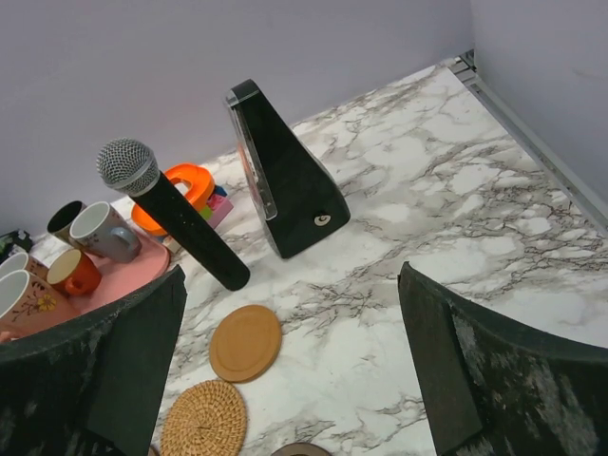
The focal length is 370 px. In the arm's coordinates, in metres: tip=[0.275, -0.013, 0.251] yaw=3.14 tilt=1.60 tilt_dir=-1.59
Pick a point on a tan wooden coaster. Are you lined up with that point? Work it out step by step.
Tan wooden coaster: at (245, 341)
Going straight down, the gripper lands at: (403, 429)
Offset right in the image ≈ -0.157 m
Offset up in the image ≈ 0.105 m
Image right, in the arm's axes = (cos(yaw), sin(yaw)) = (cos(3.14), sin(3.14)) = (-1.000, 0.002)
Image up, in the arm's axes = (-sin(yaw), cos(yaw)) = (-0.002, -1.000)
Move = offset right × image right + offset up × image up = -0.157 × (-1.000, 0.002) + 0.105 × (-0.002, -1.000) = (0.157, -0.105) m
New position = tip + move = (0.275, -0.013) + (0.157, -0.105) = (0.432, -0.118) m
Length of the move = √(0.157² + (-0.105)²) = 0.189 m
Lined up (within 0.02 m)? 0.189 ≥ 0.02, so no
